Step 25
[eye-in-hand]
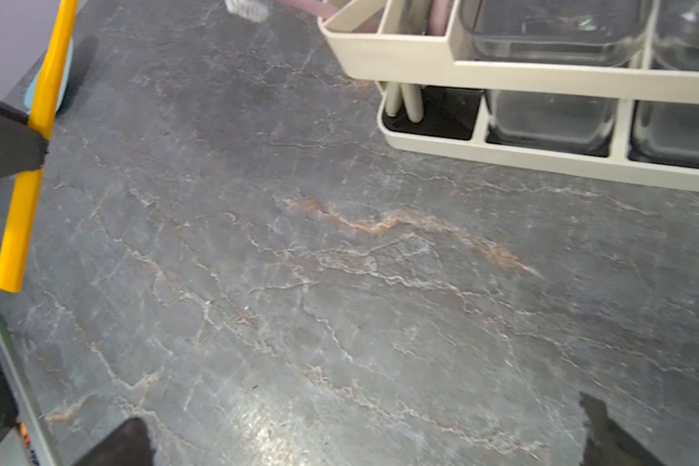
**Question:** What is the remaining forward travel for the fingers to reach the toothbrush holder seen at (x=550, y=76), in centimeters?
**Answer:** 13.6

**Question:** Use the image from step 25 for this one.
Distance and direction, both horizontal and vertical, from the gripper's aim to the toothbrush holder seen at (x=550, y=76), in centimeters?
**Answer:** right by 8.1; up by 4.3

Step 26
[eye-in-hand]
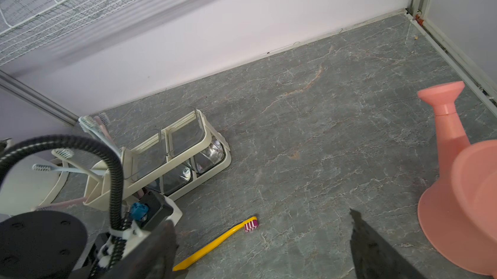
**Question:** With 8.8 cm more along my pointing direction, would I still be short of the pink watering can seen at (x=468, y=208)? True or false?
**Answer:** false

